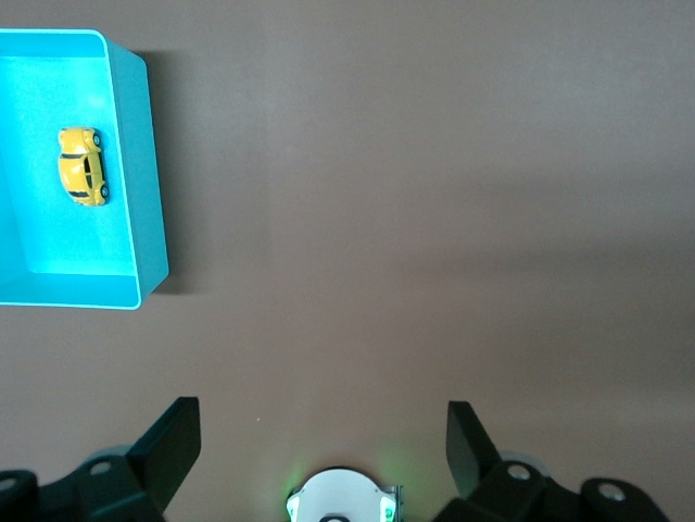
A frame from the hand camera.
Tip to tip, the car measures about 10.0 cm.
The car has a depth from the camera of 54.9 cm.
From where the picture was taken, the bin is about 55.8 cm away.
